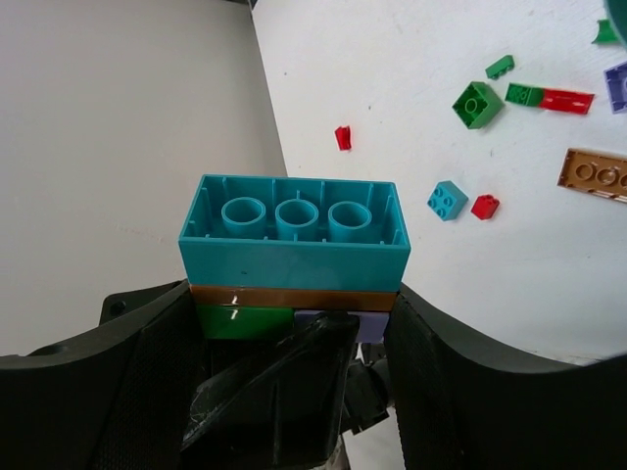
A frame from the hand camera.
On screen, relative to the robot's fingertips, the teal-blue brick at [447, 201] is higher.
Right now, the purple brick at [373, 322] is 3.6 cm from the gripper tips.
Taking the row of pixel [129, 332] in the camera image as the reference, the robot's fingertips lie above it.
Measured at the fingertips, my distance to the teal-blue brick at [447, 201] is 31.6 cm.
